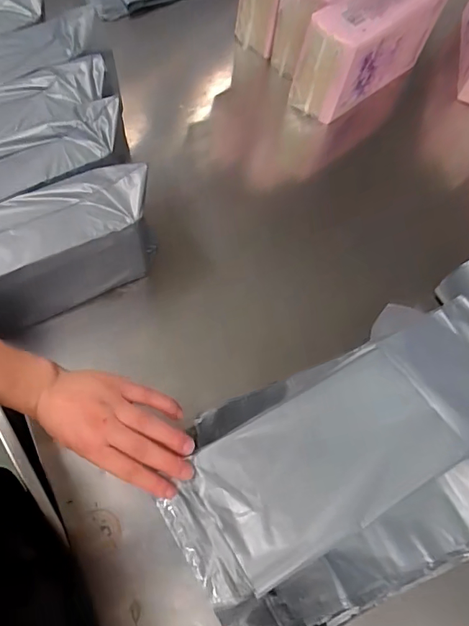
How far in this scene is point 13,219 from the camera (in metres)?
0.475

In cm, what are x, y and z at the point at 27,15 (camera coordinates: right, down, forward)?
(-28.5, -39.6, 61.5)

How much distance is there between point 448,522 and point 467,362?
0.608 feet

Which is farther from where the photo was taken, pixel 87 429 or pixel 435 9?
pixel 435 9

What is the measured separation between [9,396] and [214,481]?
204 millimetres

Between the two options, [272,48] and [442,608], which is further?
[442,608]

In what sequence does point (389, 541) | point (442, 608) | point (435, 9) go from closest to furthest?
1. point (389, 541)
2. point (435, 9)
3. point (442, 608)

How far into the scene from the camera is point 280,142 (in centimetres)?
87.1

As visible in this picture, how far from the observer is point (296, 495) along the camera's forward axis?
1.333 feet

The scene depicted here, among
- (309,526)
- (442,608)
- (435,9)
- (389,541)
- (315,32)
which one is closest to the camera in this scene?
(309,526)

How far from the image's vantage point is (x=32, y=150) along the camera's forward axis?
52.7 centimetres

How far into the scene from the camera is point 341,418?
43.5cm

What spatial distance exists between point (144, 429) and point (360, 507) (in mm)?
203

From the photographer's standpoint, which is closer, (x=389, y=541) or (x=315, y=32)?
(x=389, y=541)

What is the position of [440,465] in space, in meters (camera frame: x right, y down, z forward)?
(0.179, 0.140, 0.430)

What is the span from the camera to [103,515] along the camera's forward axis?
0.469 metres

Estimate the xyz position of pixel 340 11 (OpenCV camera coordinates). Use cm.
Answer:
(14.8, -45.0, 76.4)

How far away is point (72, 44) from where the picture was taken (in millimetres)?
602

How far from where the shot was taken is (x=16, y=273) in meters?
0.463

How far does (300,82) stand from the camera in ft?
2.561

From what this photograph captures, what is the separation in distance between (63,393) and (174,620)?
10.10 inches

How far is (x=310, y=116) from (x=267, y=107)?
140 millimetres

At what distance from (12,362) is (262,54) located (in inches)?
28.64
